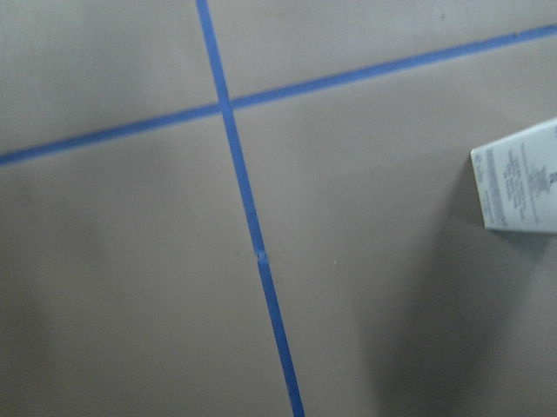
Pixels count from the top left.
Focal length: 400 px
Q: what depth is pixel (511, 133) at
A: approximately 35.9 centimeters
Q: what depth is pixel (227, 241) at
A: approximately 35.7 centimeters
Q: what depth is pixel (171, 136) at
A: approximately 35.6 centimeters
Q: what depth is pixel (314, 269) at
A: approximately 35.8 centimeters
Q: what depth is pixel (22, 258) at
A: approximately 35.5 centimeters
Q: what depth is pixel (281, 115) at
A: approximately 35.7 centimeters
